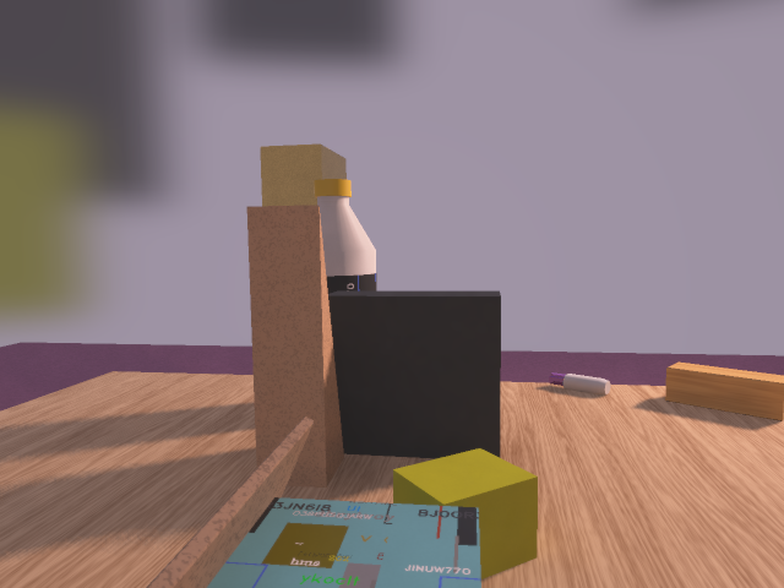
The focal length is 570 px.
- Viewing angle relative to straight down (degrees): 85
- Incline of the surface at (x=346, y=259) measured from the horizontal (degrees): 90
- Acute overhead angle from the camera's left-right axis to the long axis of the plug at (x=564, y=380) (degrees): 41
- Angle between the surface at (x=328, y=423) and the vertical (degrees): 0
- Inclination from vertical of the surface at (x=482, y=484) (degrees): 90
